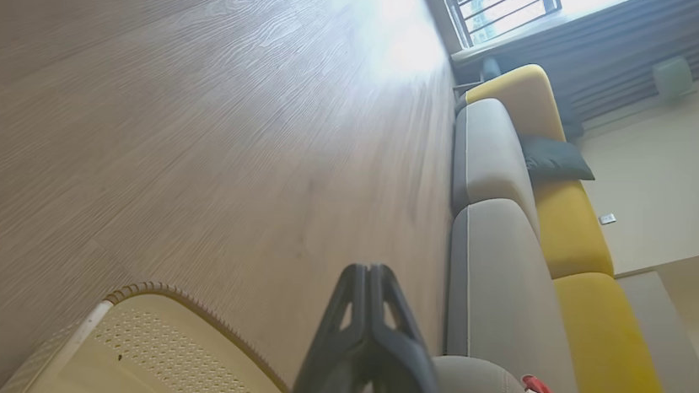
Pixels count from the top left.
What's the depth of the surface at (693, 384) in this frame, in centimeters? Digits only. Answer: 164.3
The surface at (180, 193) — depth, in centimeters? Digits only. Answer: 66.5
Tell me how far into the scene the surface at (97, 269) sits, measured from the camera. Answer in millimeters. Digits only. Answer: 517
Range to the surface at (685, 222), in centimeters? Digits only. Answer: 230.1
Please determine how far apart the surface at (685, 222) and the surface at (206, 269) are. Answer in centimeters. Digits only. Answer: 278.4
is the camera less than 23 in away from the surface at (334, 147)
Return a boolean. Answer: False
